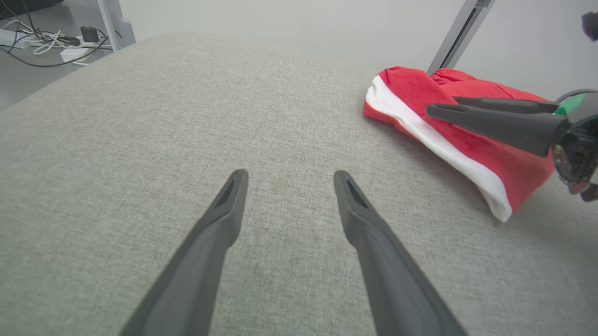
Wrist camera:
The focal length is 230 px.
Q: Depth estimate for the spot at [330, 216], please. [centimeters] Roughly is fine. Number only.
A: 16
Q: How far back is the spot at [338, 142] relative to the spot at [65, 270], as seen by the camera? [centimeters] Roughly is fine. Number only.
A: 9
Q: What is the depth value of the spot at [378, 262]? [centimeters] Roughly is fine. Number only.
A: 6
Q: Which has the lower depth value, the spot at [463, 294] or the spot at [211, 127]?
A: spot at [463, 294]
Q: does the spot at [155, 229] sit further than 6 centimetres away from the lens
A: Yes
